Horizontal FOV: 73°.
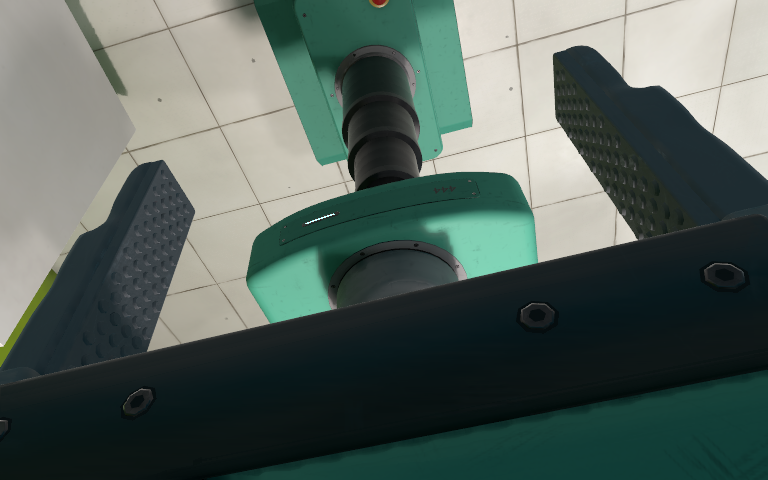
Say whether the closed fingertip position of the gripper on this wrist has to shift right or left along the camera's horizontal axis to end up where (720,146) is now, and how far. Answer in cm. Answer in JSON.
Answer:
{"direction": "right", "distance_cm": 6.7}

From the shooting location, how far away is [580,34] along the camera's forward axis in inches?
57.41

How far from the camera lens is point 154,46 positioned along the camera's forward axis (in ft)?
4.604

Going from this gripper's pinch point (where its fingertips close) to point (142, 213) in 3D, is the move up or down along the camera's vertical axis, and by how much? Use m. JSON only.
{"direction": "down", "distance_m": 0.023}

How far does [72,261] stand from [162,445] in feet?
0.252

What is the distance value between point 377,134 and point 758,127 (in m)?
1.447

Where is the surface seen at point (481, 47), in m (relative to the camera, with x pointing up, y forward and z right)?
(0.541, 1.464, 0.274)

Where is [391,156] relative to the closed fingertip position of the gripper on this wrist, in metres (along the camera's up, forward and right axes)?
(0.115, 0.751, 0.020)

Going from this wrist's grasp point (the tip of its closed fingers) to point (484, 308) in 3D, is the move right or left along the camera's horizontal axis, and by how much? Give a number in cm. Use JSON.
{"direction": "right", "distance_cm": 1.9}

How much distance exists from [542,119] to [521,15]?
33.6 cm

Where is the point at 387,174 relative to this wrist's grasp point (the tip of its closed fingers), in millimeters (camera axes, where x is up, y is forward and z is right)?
(80, 719, 13)

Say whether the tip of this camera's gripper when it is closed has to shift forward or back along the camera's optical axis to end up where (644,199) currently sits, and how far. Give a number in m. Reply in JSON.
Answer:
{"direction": "back", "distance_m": 0.050}

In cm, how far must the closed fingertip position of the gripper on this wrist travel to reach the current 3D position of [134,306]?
7.4

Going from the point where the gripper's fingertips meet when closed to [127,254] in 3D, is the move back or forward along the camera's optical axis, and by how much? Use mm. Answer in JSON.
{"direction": "back", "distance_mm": 29}

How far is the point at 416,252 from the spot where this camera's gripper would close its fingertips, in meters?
0.490

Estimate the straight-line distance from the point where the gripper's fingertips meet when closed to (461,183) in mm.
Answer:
520

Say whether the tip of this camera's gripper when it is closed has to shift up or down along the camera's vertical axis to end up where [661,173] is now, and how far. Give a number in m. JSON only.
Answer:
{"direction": "down", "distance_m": 0.018}

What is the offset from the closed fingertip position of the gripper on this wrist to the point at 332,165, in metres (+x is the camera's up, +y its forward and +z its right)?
(0.211, 1.530, -0.159)

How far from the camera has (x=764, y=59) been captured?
1542 mm

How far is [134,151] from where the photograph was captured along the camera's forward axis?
160.1 centimetres
